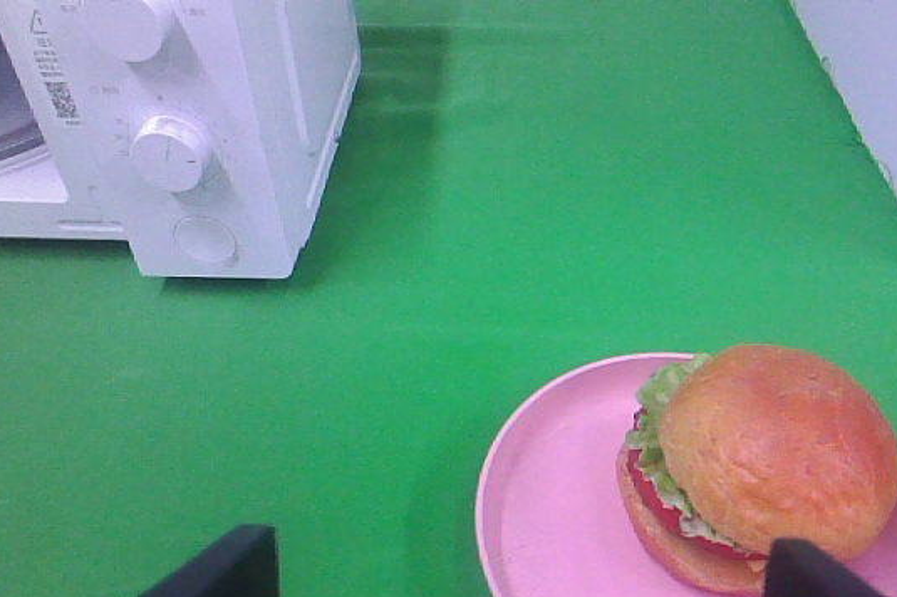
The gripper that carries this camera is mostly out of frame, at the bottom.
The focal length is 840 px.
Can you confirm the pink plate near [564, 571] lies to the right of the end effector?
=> Yep.
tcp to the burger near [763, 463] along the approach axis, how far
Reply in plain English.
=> In the gripper's forward direction, the gap from the tips to the burger near [763, 463] measures 19.1 cm.
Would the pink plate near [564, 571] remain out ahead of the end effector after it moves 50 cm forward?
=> Nope.
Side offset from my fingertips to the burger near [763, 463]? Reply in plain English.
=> Centering the tool tip on the burger near [763, 463] calls for a sideways translation of 9.5 cm right.
